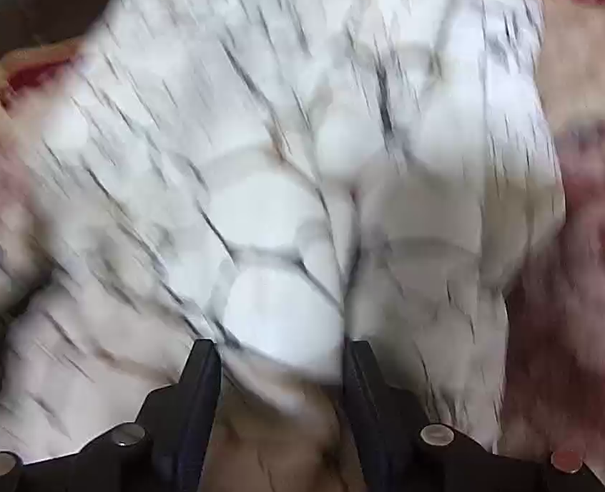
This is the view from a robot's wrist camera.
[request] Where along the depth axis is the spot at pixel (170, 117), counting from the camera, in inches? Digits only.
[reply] 7.1
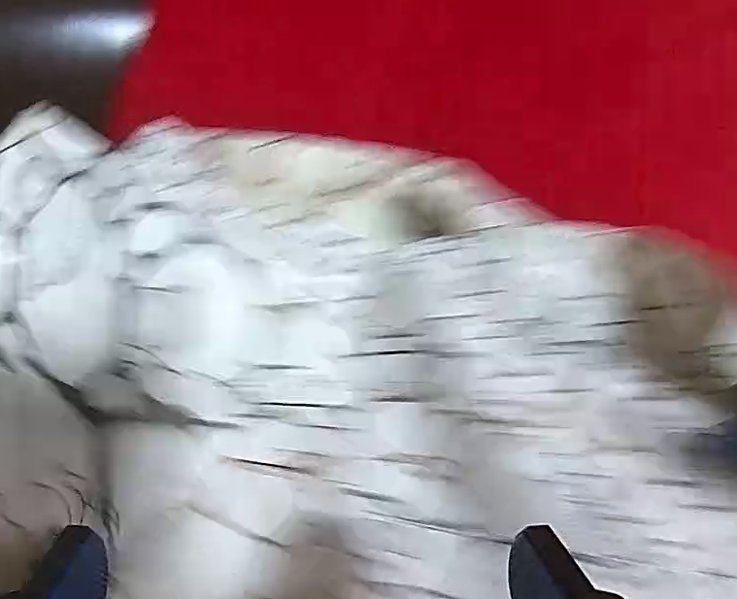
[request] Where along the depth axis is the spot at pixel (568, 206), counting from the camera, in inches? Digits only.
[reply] 18.7
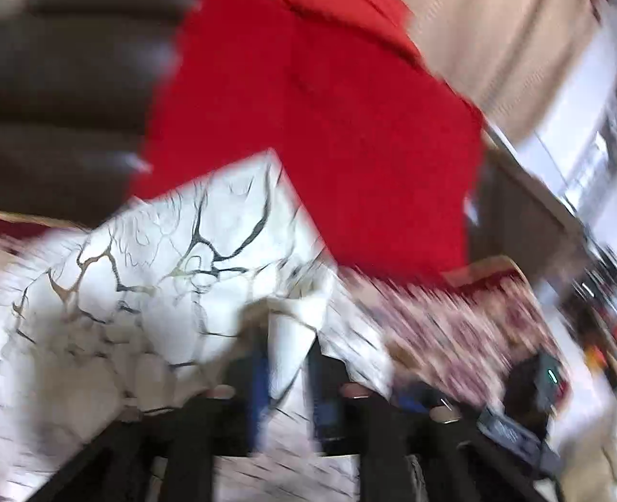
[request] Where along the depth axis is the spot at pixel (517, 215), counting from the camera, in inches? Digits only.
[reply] 39.0
